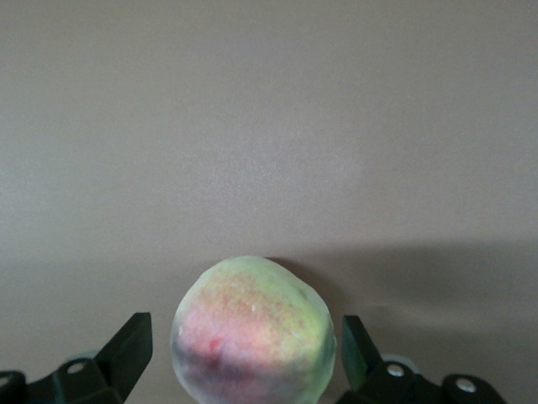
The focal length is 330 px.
Is the peach at 253,341 less than 2 cm from the gripper's fingertips? (Y/N)
N
